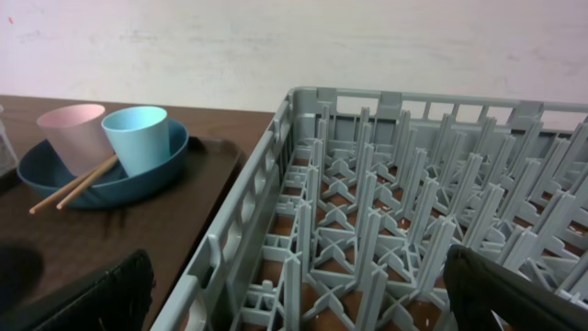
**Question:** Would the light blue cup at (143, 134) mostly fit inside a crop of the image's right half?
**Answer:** no

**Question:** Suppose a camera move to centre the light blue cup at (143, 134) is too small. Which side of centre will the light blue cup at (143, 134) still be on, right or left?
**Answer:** left

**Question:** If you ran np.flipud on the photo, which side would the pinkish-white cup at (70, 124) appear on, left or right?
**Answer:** left

